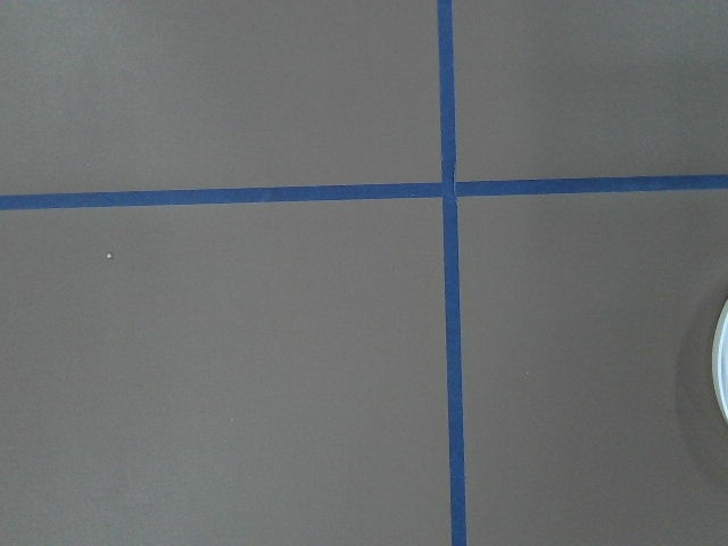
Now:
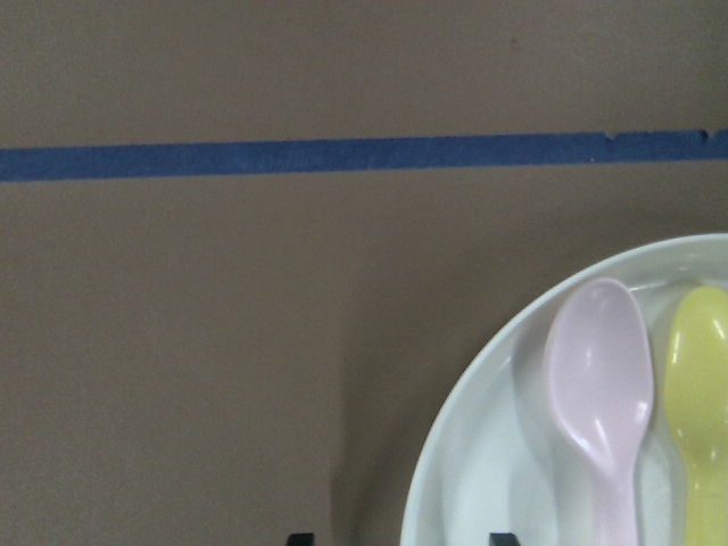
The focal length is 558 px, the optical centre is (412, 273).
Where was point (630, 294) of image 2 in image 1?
out of view
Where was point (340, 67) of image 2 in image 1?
[692, 142]
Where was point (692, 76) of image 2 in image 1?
out of view
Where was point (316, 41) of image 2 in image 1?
[681, 130]
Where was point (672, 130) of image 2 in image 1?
out of view
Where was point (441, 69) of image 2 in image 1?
out of view
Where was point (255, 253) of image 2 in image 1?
[654, 227]
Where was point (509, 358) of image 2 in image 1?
out of view
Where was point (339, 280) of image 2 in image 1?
[691, 241]
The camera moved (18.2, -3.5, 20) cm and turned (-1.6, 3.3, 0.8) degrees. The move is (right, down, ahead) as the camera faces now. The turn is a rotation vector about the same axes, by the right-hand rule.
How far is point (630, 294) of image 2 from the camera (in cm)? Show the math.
Same point in image 1: out of view, so can't triangulate
Depth ≈ 15.9 cm
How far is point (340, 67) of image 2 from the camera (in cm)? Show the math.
Same point in image 1: (692, 142)
Lens distortion: small
Without the rotation = (692, 142) rotated by (1.6, -3.3, -0.8) degrees = (653, 126)
Disparity in x = 653 − 340 = 313 px
Pixels from centre = 653 − 412 = 241 px
Depth = (focal length × move right − pixels from centre × move ahead) ÷ disparity = (558 × 18.2 − 241 × 20) ÷ 313 = (10155.6 − 4820) ÷ 313 = 5335.6 ÷ 313 = 17.0 cm
